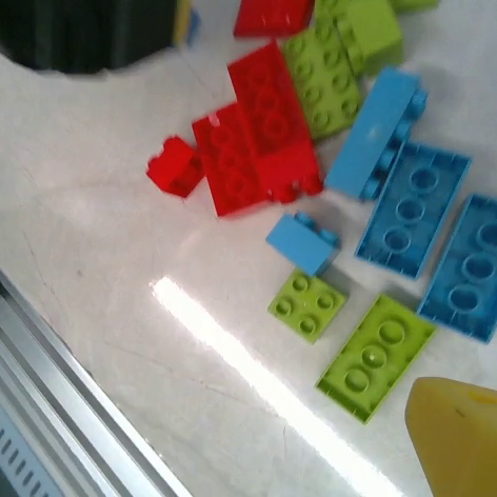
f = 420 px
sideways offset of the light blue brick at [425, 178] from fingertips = right 0.113 meters
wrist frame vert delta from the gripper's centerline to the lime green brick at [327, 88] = up 0.049 meters
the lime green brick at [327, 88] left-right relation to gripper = right
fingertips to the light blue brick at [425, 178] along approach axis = 0.130 meters
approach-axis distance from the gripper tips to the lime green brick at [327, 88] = 0.183 meters
